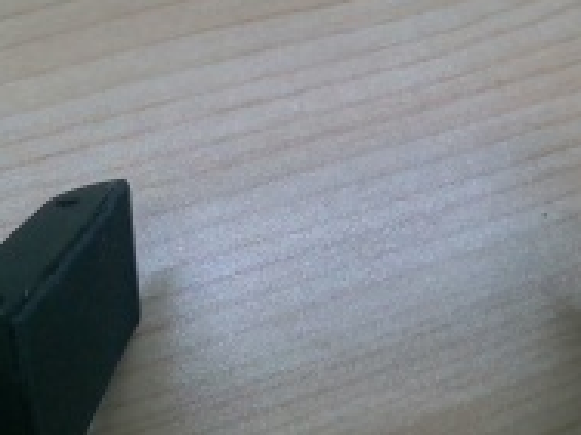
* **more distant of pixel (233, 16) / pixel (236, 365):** Pixel (233, 16)
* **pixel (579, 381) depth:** 100 millimeters
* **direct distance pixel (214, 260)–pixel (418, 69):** 54 millimeters
